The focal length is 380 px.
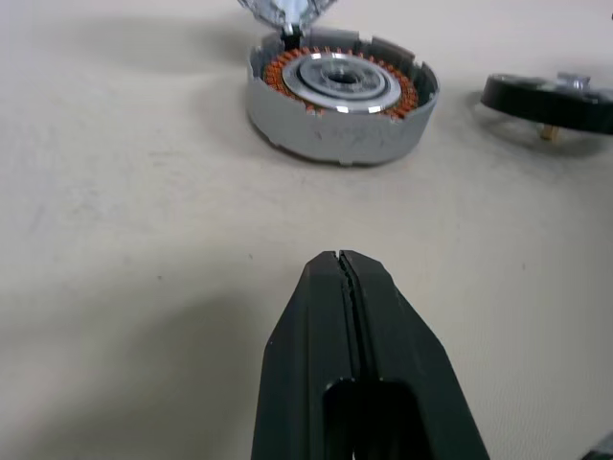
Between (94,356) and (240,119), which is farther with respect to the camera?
(240,119)

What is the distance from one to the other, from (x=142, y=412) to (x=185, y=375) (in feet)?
0.05

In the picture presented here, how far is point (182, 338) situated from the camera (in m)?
0.11

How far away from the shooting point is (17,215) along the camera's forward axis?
13.6 centimetres

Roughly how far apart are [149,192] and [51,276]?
1.87 inches

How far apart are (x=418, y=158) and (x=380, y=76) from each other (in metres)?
0.05

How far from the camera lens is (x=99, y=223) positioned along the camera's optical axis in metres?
0.14

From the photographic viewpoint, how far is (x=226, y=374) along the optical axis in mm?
108

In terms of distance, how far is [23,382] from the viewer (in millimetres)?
100

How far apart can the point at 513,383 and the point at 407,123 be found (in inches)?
4.24

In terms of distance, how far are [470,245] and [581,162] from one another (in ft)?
0.35

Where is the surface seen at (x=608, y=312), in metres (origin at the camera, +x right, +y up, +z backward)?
(0.113, -0.031, -0.138)

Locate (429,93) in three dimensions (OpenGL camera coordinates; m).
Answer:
(0.061, 0.067, -0.184)

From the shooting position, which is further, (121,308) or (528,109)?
(528,109)

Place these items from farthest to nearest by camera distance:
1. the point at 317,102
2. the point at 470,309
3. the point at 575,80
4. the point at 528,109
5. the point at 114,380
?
the point at 575,80
the point at 528,109
the point at 317,102
the point at 470,309
the point at 114,380

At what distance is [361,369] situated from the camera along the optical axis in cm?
6.1

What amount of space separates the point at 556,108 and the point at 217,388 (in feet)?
0.65

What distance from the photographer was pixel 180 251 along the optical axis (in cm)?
13.4

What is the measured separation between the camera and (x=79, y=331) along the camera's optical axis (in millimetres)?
111

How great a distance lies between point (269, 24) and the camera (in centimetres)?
19.6

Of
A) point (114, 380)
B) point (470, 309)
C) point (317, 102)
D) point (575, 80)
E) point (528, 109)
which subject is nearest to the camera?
point (114, 380)

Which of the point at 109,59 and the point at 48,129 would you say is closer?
the point at 48,129

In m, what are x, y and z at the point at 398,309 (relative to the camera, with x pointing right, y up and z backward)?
(0.017, -0.015, -0.070)
